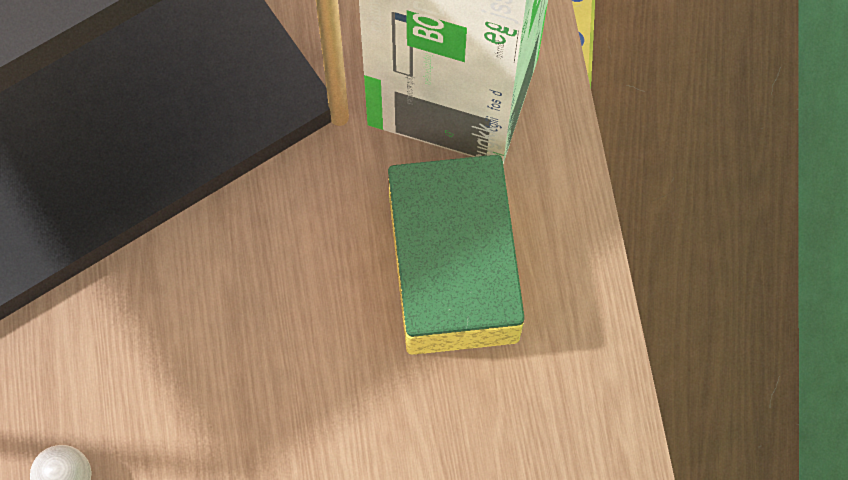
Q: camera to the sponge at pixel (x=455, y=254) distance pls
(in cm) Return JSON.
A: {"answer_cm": 75.0}
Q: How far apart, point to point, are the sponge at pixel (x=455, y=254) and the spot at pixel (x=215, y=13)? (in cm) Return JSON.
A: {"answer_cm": 19.1}
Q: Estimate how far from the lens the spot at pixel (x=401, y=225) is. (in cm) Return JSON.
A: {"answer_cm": 75.5}
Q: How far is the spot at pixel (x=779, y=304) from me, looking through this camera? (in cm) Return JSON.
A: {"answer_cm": 141.4}
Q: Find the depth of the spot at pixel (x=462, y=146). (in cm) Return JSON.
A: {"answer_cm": 80.0}
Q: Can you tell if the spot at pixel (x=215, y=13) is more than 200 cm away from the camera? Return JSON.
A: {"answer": false}
